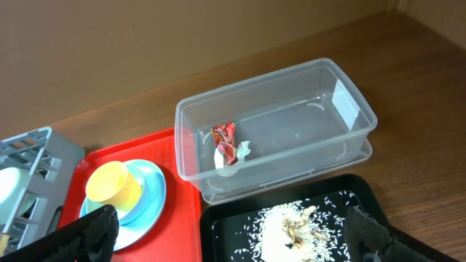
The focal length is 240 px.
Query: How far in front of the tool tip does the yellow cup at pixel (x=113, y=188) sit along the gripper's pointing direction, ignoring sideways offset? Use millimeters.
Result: 247 millimeters more.
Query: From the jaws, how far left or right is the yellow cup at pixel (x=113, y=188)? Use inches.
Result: Approximately 8 inches left.
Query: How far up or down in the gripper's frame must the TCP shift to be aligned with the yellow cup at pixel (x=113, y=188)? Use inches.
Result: Move the gripper 7 inches down.
